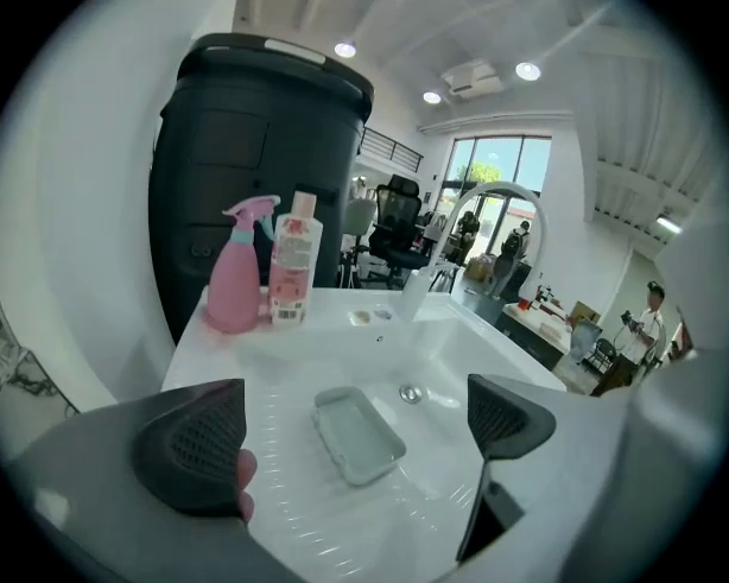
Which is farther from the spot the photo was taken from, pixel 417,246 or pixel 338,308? Probably pixel 417,246.
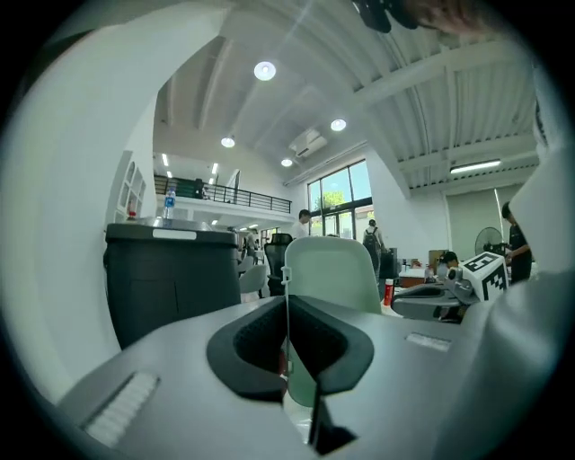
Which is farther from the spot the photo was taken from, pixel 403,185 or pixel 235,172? Probably pixel 235,172.
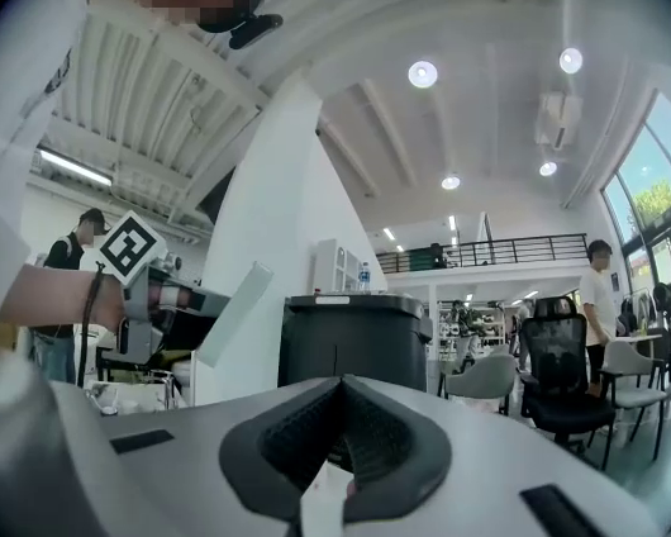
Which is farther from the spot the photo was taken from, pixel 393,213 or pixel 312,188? Probably pixel 393,213.
